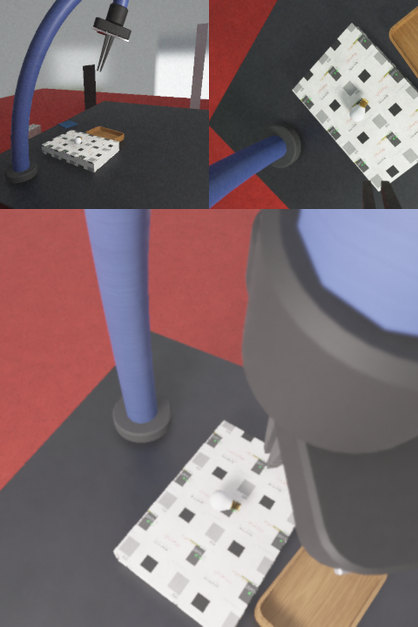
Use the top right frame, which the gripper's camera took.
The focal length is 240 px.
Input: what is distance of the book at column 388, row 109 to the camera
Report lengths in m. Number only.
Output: 0.371
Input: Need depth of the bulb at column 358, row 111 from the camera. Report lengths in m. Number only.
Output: 0.372
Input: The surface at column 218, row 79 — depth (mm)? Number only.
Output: 1601
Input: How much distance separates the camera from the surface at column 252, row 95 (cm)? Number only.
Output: 53.5
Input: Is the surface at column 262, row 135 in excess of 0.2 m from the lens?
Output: yes
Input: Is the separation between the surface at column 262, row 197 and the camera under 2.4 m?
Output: yes
